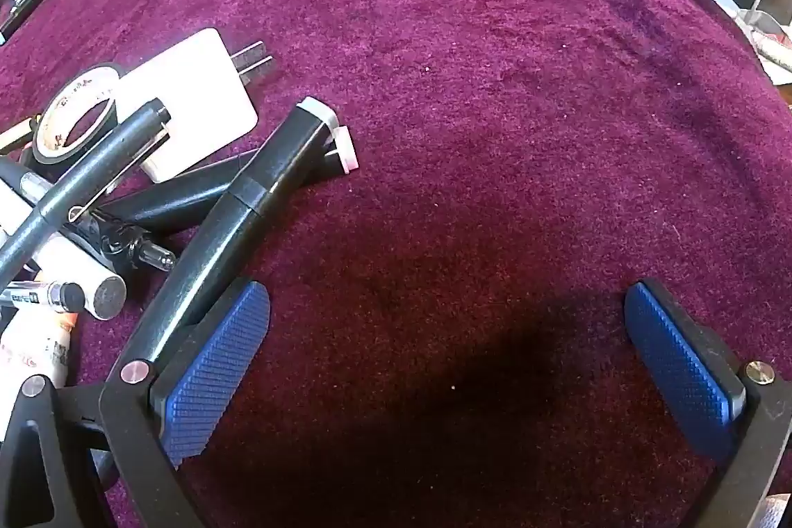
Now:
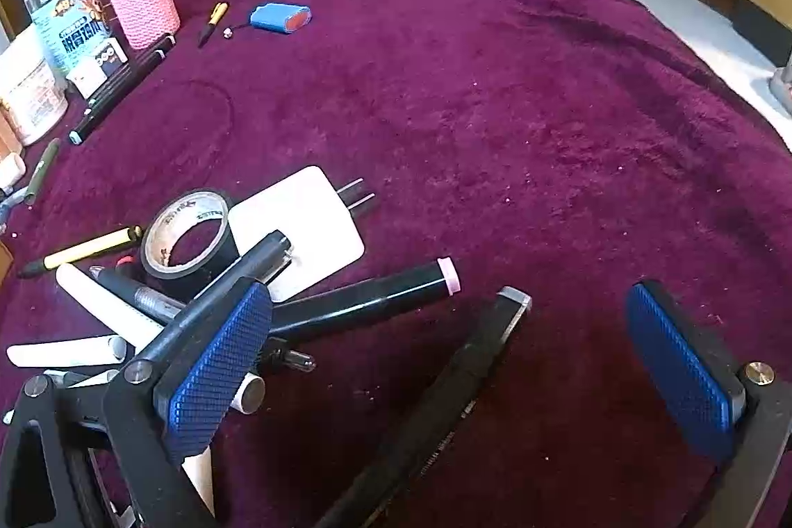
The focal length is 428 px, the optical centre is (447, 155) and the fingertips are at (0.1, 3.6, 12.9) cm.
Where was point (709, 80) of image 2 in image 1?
out of view
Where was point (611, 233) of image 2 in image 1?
[549, 115]
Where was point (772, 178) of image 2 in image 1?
[742, 82]
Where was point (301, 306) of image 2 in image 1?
[171, 186]
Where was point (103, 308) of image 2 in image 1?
out of view
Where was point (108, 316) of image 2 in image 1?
out of view
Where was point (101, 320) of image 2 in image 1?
out of view
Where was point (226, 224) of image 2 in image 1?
[113, 98]
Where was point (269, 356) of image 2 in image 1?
[128, 251]
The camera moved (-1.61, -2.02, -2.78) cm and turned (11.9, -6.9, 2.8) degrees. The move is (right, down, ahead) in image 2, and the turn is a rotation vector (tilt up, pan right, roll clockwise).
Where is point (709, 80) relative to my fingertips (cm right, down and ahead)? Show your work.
In image 1: out of view, so can't triangulate
Depth ≈ 23.4 cm
Right of the camera ≈ 16.8 cm
Down from the camera ≈ -4.8 cm
Offset = (right, down, depth) - fingertips = (16.8, -4.8, 23.4) - (0.1, 3.6, 12.9) = (16.7, -8.4, 10.5) cm
Is that point where the fingertips would close? no
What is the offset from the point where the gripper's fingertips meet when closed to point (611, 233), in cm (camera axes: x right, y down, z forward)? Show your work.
In image 1: (549, 115)
Lens distortion: too large to triangulate
Depth ≈ 17.6 cm
Right of the camera ≈ 7.2 cm
Down from the camera ≈ 3.5 cm
Offset = (right, down, depth) - fingertips = (7.2, 3.5, 17.6) - (0.1, 3.6, 12.9) = (7.1, -0.1, 4.7) cm
Is that point where the fingertips would close? no
